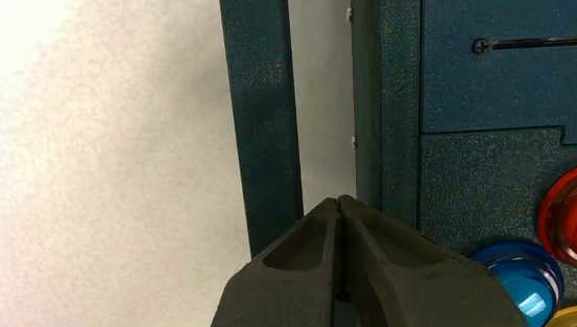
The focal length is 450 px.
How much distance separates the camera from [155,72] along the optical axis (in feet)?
0.61

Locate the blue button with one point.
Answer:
(523, 276)

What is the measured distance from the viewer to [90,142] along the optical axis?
19.9 centimetres

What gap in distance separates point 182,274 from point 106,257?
36 mm

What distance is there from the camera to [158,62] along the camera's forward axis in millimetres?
184

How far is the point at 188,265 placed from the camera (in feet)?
0.73

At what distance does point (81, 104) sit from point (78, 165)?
29 mm

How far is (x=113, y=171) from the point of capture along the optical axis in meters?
0.20

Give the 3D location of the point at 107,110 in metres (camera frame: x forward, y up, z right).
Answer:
(0.192, 0.023, -0.076)

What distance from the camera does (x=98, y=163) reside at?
20.2cm

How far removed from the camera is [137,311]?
236 millimetres

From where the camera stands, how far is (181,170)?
203 mm

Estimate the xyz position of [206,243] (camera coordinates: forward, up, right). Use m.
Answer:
(0.219, -0.038, -0.039)

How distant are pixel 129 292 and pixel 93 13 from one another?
13.4 cm

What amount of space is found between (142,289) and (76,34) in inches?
4.92
